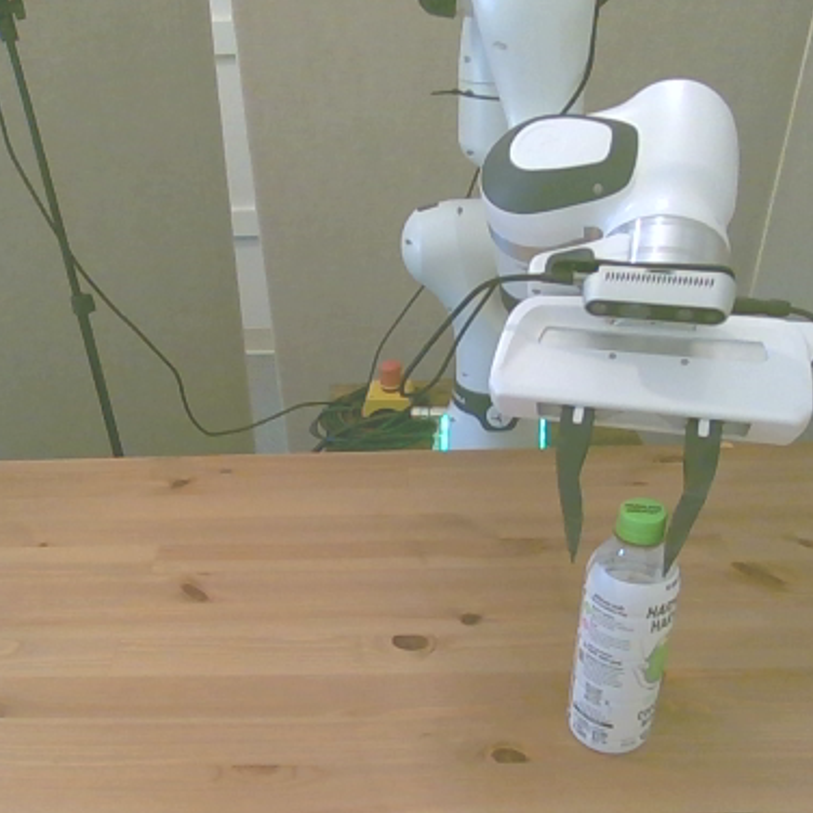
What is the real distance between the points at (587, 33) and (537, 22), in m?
0.046
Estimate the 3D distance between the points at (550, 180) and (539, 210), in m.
0.021
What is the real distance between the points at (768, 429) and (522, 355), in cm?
15.9
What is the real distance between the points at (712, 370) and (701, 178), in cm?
13.2
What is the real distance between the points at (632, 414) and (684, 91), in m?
0.226
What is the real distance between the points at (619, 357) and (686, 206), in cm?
10.7
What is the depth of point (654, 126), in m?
0.573
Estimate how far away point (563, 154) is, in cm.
56.9
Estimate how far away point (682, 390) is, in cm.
53.0
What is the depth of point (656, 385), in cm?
53.5
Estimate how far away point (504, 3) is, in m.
0.678
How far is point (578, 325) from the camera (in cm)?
56.3
